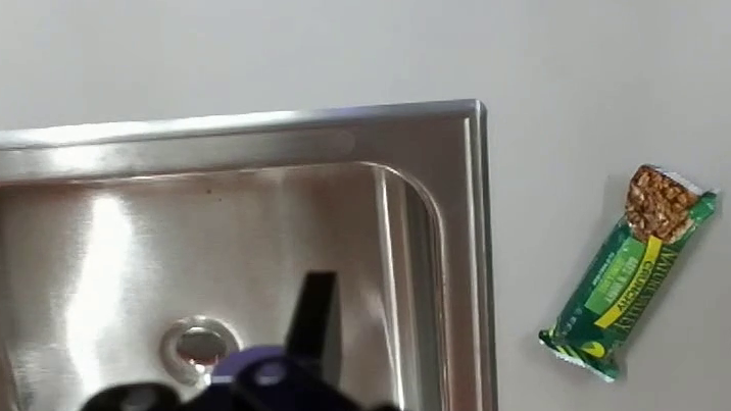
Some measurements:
<question>which one is more distant the spot at (114, 204) or the sink @ (470, 281)
[A] the sink @ (470, 281)
[B] the spot at (114, 204)</question>
<answer>B</answer>
<question>Less than 200 mm between the lens and the green-wrapped candy bar @ (627, 275)?
[A] No
[B] Yes</question>
<answer>A</answer>
<question>Less than 1000 mm between the lens and the spot at (641, 48)?
[A] No
[B] Yes</question>
<answer>B</answer>
<question>Checking: how far is the spot at (727, 127) from my camera right now?
[A] 208 mm
[B] 922 mm
[C] 438 mm</question>
<answer>C</answer>
<question>how far away is the spot at (172, 97) from the camera in this shot
[A] 463 mm
[B] 1914 mm
[C] 743 mm
[D] 1192 mm</question>
<answer>A</answer>
<question>The green-wrapped candy bar @ (627, 275) is how far from the sink @ (470, 281)?
[A] 97 mm
[B] 303 mm
[C] 172 mm
[D] 55 mm</question>
<answer>A</answer>
<question>If you measured straight from the spot at (418, 164) to the spot at (641, 48) with a ruler, what would you get?
[A] 148 mm
[B] 85 mm
[C] 446 mm
[D] 257 mm</question>
<answer>A</answer>
<question>For this image, determine the depth of the spot at (418, 164).
[A] 120 mm
[B] 458 mm
[C] 235 mm
[D] 62 mm</question>
<answer>B</answer>
